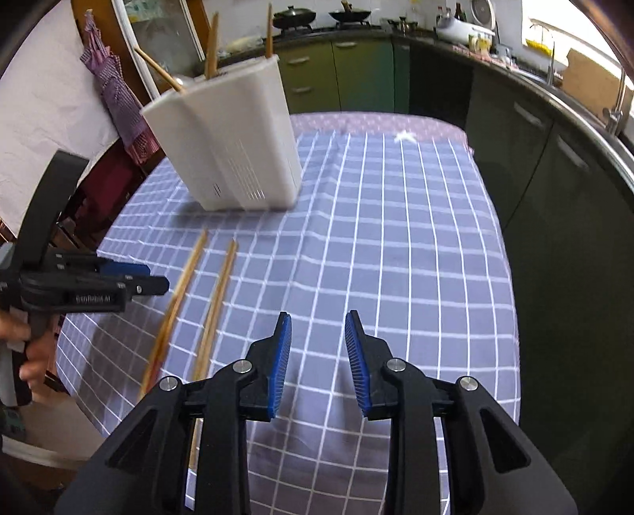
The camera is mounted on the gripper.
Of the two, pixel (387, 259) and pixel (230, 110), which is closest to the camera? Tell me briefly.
Pixel (230, 110), I think.
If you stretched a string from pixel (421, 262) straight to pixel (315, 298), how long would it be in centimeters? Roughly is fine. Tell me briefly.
About 10 centimetres, straight-line.
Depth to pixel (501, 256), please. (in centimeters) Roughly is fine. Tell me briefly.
Maybe 19 centimetres.
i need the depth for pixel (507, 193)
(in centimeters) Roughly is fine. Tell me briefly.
Depth: 59 centimetres.
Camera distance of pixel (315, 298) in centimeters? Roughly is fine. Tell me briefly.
Looks like 20 centimetres.
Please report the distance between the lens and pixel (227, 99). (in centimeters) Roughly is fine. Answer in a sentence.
I'd say 15 centimetres.
